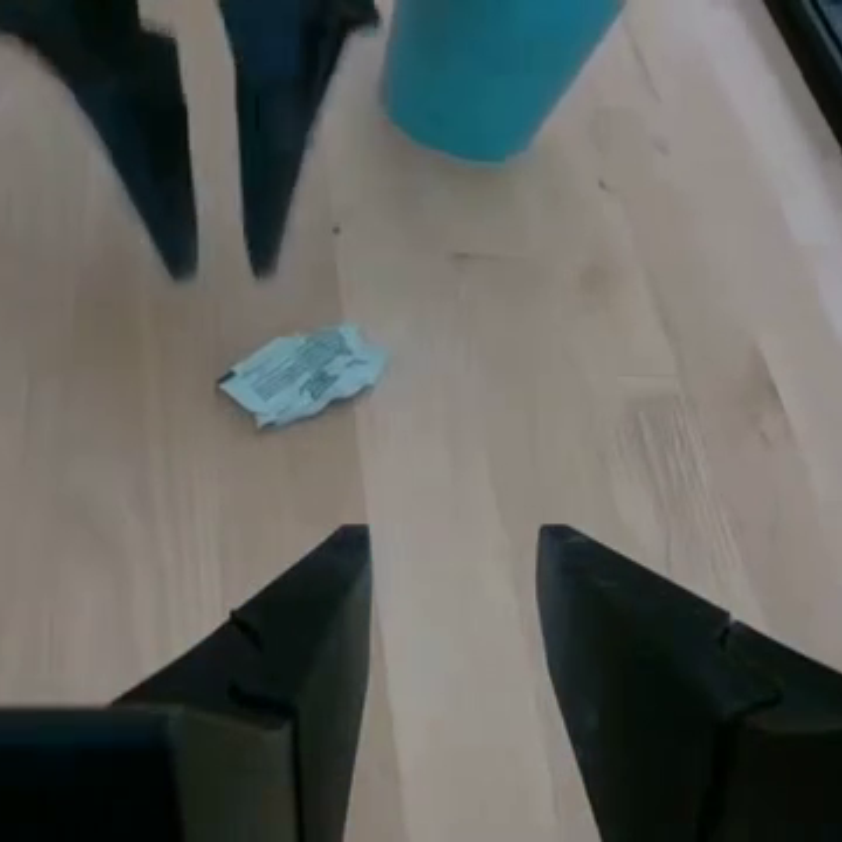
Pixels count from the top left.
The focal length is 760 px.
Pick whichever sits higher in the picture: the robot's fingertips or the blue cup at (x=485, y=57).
the blue cup at (x=485, y=57)
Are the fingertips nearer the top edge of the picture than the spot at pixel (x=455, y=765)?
yes
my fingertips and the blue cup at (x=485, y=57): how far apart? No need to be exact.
9 in
